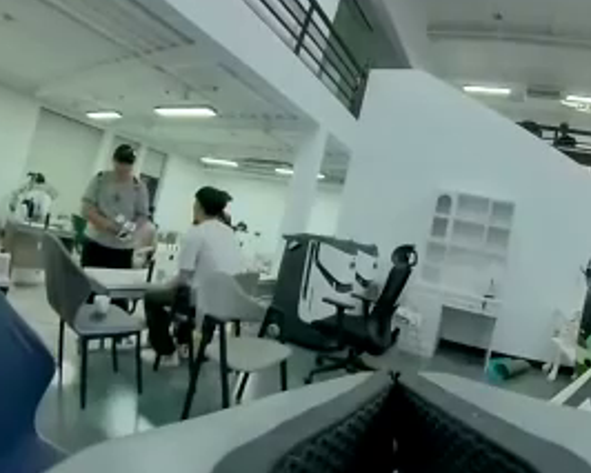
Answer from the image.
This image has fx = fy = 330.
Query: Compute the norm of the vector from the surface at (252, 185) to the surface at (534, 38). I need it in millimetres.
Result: 7401 mm
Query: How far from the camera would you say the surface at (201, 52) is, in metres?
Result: 3.375 m
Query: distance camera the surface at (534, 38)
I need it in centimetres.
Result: 503.1 cm
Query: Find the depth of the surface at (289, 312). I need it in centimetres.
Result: 355.5 cm
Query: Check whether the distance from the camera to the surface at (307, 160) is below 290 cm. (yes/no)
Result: no
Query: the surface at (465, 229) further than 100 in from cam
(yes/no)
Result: yes
